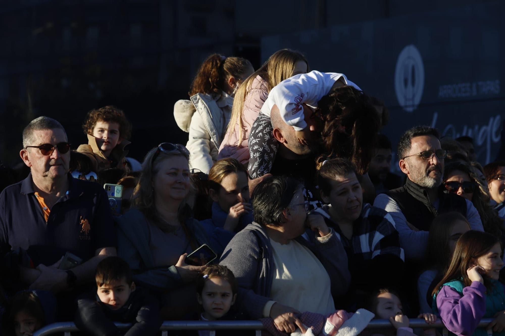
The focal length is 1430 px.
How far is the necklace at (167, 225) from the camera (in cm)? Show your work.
Opposite edges: (155, 223), (182, 230)
Real span ~ 18.3 cm
Span in pixels = sqrt((182 - 155)**2 + (230 - 223)**2) = 28 px
Depth = focal length * real span / span in pixels = 1430 * 18.3 / 28 = 934.6 cm
